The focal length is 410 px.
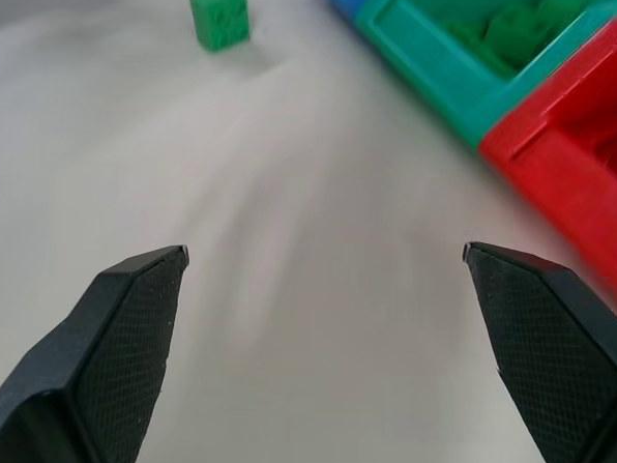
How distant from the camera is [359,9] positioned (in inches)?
9.39

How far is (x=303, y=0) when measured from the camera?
30.7 centimetres

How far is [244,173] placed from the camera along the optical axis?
0.703 ft

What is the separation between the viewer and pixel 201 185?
208mm

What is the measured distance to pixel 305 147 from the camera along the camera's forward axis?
0.225 m

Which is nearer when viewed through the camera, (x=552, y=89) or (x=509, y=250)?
(x=509, y=250)

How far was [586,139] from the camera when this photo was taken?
16.4cm

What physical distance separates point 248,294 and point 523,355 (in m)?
0.121

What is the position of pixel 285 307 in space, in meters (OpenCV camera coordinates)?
(-0.010, 0.032, 0.175)

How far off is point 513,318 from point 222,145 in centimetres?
18.2

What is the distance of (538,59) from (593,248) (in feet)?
0.261

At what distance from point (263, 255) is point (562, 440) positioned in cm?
13.9

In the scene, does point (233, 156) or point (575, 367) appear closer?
point (575, 367)

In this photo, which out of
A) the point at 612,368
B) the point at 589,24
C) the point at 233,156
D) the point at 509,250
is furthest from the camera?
the point at 233,156

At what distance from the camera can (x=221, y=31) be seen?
261 mm

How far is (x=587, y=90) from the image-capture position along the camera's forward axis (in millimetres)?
159

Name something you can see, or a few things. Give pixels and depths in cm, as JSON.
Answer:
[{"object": "block", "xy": [221, 17], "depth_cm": 25.3}]

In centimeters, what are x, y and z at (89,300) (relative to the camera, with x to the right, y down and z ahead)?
(-3.6, 1.1, 6.7)
